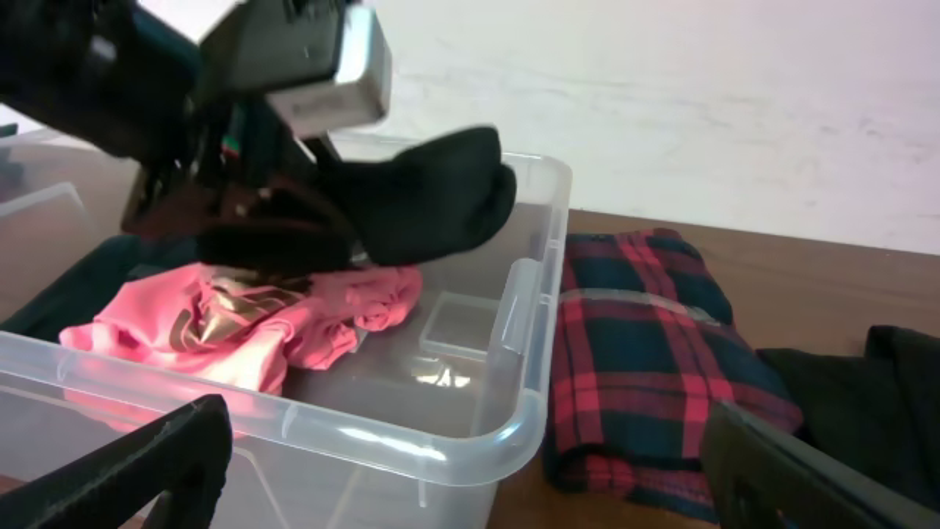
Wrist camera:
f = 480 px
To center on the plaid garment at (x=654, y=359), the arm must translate right.
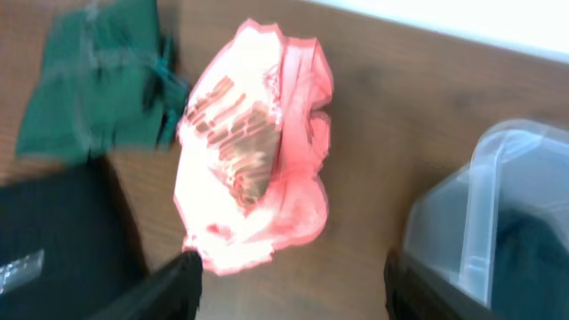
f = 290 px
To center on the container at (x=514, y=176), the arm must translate right.
